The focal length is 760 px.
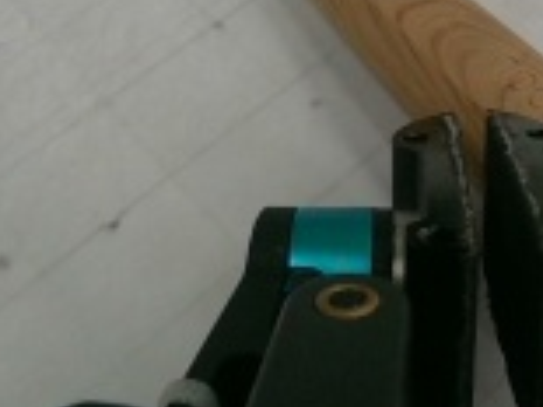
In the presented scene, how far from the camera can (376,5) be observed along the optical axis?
0.362 feet

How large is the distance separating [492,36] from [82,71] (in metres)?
0.073

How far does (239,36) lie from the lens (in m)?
0.137

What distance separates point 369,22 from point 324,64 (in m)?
0.022

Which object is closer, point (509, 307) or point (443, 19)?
point (509, 307)

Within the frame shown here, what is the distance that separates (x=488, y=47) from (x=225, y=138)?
0.156 ft

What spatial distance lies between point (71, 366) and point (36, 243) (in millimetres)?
21

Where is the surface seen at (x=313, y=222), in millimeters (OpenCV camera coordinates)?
(5, 2, 83)

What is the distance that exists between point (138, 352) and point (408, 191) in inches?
1.91

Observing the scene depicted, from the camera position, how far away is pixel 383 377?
57 mm

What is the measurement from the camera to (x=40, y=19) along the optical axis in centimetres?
14.5

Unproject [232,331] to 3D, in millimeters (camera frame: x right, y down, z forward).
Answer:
(-3, 12, 74)

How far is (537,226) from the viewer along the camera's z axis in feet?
0.230

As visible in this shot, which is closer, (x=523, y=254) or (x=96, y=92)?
(x=523, y=254)

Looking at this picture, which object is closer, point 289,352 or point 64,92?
point 289,352

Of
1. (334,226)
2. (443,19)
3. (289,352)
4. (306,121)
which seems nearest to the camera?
(289,352)

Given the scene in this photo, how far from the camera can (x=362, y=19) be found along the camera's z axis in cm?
11.2

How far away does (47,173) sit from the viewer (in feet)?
0.429

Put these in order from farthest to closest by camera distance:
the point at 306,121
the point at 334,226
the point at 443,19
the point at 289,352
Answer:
the point at 306,121, the point at 443,19, the point at 334,226, the point at 289,352

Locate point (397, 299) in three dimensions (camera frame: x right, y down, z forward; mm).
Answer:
(11, 8, 65)

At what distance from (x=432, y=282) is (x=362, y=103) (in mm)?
60

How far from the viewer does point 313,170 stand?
12.3cm

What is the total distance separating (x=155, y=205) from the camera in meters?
0.125
